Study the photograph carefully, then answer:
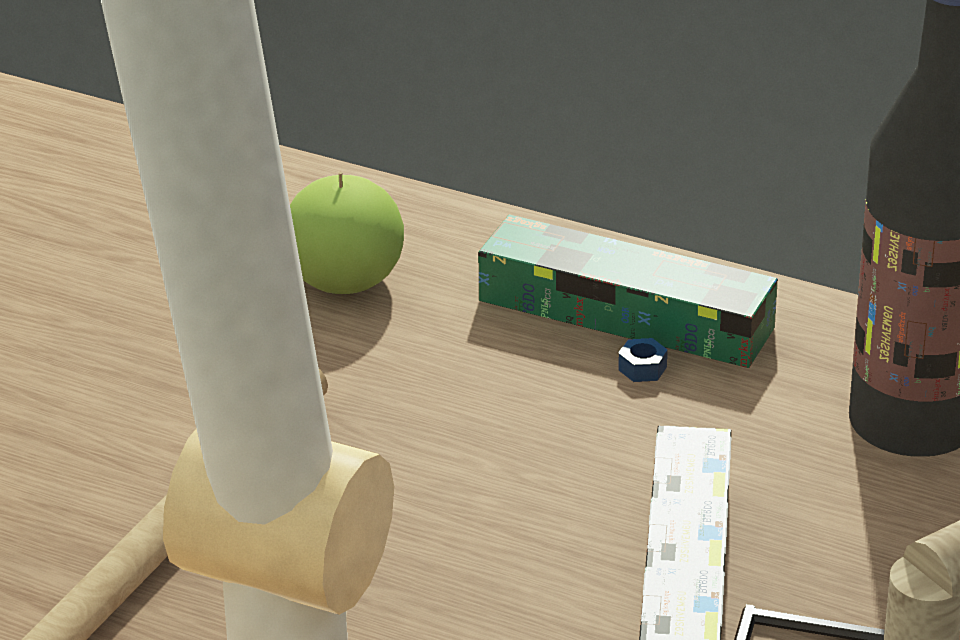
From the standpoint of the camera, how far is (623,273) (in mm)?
1758

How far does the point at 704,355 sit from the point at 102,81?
7.353 ft

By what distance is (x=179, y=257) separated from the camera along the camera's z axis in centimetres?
119.2

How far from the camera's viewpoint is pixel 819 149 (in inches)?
146.09

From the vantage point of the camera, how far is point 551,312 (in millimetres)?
1782

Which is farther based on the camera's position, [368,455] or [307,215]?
[307,215]

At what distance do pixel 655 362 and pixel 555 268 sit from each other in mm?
91

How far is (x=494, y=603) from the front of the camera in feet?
5.138

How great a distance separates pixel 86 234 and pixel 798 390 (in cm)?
47.9

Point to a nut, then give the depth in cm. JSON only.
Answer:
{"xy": [642, 360], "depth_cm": 172.6}

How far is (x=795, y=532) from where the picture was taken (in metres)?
1.614

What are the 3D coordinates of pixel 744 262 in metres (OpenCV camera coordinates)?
(0.321, -0.070, 3.499)

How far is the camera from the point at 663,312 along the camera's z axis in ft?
5.725

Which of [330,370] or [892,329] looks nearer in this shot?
[892,329]

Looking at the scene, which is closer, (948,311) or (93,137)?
(948,311)

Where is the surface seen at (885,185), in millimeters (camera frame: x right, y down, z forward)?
(223, -74, 1582)

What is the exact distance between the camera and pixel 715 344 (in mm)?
1741

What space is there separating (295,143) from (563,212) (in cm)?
38.3
